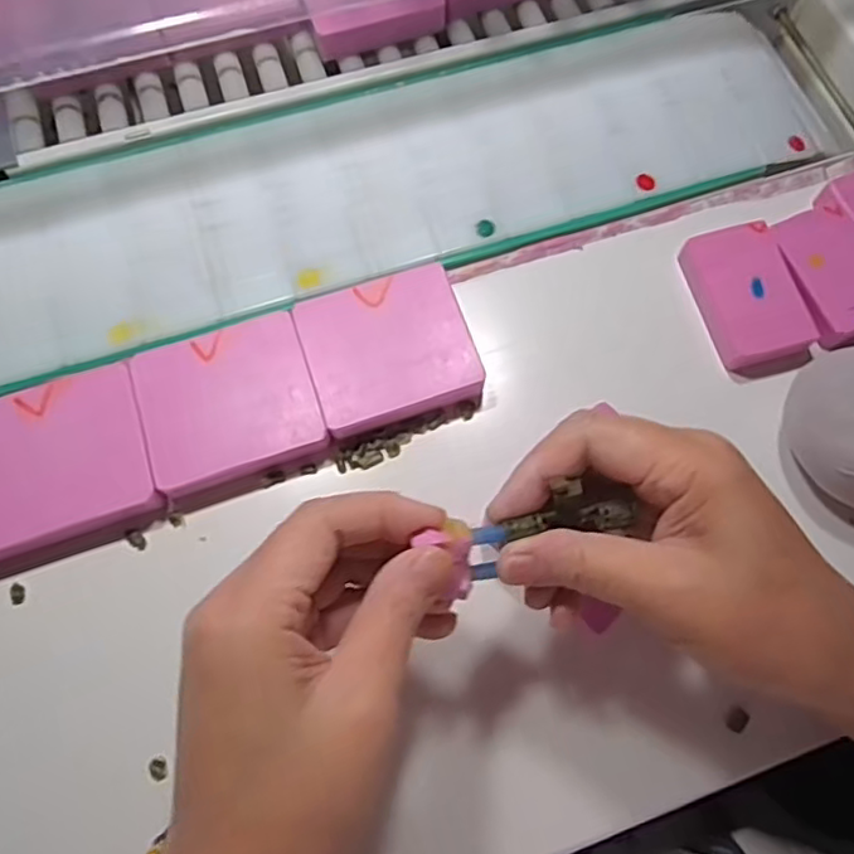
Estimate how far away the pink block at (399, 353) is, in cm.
35.4
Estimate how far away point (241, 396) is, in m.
0.334
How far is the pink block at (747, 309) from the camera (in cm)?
37.4
